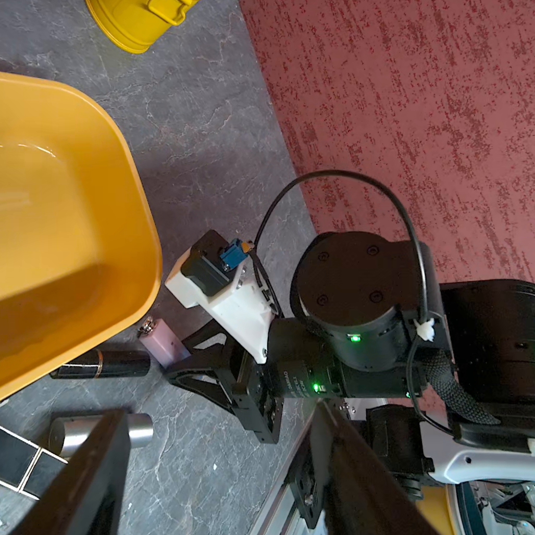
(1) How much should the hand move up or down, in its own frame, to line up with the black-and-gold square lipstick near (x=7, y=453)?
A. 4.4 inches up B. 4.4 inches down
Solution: B.
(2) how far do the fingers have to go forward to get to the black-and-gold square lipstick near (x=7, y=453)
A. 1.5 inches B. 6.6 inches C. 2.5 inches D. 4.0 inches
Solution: C.
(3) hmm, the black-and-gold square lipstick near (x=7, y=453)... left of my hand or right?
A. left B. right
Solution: A.
